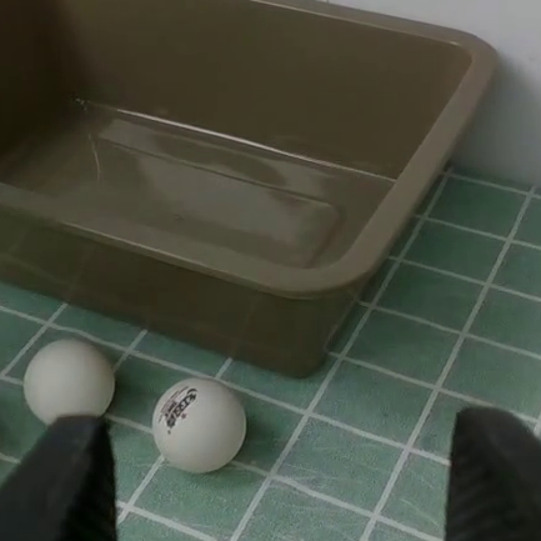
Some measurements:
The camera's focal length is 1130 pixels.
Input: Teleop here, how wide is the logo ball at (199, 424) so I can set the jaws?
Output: Roughly 4.1 cm
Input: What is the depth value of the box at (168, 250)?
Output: Roughly 48.2 cm
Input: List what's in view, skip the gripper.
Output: brown plastic tub, white balls, green tiled surface, pale wall
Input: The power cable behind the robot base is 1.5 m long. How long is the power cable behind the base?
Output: The power cable is 1.5 m long.
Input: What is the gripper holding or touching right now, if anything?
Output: nothing
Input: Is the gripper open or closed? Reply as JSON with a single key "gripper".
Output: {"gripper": "open"}
